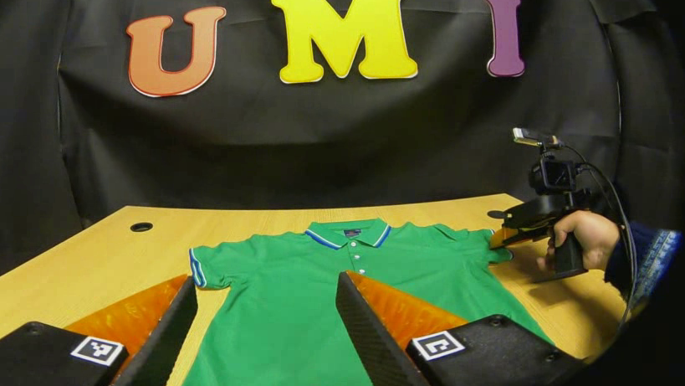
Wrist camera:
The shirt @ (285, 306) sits 308 millimeters from the camera.
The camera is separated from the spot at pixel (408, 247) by 436 millimeters.
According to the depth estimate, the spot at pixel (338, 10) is 509 millimeters from the camera.
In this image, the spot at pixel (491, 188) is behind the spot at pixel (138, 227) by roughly 309 millimeters.
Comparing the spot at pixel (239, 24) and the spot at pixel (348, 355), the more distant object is the spot at pixel (239, 24).
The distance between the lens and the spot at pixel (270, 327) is 271 millimeters.
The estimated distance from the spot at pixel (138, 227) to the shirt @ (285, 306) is 394 millimeters.
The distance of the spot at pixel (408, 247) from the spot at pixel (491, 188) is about 495 millimeters.
